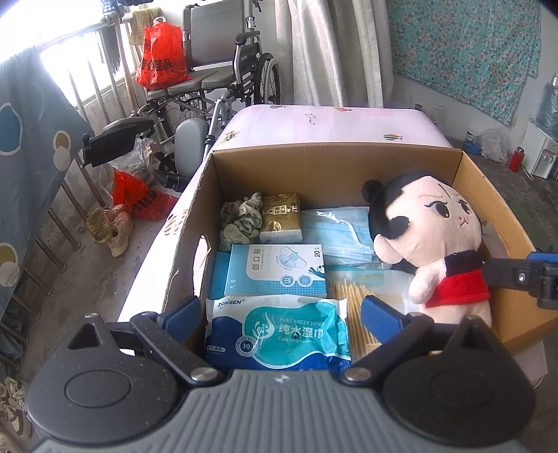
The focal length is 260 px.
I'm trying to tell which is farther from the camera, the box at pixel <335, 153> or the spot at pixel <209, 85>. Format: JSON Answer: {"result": "spot at pixel <209, 85>"}
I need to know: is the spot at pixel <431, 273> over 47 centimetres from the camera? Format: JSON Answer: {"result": false}
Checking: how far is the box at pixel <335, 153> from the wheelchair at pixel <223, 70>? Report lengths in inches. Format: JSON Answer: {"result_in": 49}
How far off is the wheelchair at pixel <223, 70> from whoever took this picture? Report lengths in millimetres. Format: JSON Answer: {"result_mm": 1205}
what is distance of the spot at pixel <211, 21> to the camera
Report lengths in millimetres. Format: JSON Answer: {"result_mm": 1252}
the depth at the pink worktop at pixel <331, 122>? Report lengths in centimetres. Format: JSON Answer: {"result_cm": 77}
